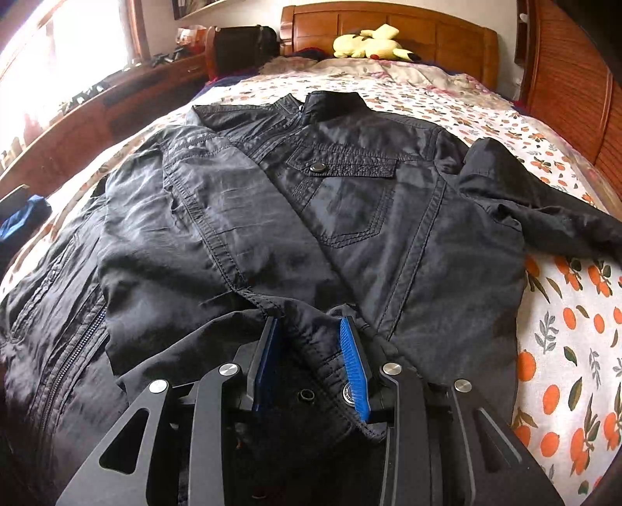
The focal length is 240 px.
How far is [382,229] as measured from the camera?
15.7 centimetres

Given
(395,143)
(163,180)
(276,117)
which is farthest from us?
(276,117)

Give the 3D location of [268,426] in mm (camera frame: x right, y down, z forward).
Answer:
(-17, 66, 81)

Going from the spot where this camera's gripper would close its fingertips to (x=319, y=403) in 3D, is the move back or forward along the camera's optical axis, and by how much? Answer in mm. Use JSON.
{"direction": "back", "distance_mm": 39}

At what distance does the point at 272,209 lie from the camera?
172mm

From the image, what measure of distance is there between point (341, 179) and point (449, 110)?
1.584 feet

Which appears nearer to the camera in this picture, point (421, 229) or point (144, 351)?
point (144, 351)

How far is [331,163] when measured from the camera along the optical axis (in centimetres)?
23.0

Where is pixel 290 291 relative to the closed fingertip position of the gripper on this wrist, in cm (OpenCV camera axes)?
(-1.2, -2.2, 0.1)

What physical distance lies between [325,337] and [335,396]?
0.091 feet

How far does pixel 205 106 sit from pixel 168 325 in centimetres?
44.7

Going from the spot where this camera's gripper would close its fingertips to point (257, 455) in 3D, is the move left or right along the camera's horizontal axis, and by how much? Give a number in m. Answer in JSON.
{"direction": "left", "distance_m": 0.023}

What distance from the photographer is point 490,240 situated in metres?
0.128

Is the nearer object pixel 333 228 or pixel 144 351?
pixel 144 351

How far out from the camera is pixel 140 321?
0.098 metres

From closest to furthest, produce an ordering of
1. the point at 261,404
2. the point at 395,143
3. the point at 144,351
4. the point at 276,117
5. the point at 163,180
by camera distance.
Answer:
the point at 261,404, the point at 144,351, the point at 163,180, the point at 395,143, the point at 276,117

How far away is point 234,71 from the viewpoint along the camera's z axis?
92.1 cm

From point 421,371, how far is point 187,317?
11.8 centimetres

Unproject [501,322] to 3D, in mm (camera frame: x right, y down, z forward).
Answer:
(107, 32, 100)

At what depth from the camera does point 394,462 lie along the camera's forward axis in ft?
0.132

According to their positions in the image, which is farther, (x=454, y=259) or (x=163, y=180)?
(x=163, y=180)

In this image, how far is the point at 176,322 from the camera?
0.345 ft

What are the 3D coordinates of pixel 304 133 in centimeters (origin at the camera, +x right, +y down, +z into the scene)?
(-0.8, -16.7, 27.0)

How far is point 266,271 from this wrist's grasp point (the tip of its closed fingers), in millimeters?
43

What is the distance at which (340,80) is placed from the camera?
0.676 m

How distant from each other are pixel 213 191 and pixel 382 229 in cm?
14.6

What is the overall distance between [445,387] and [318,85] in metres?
0.805
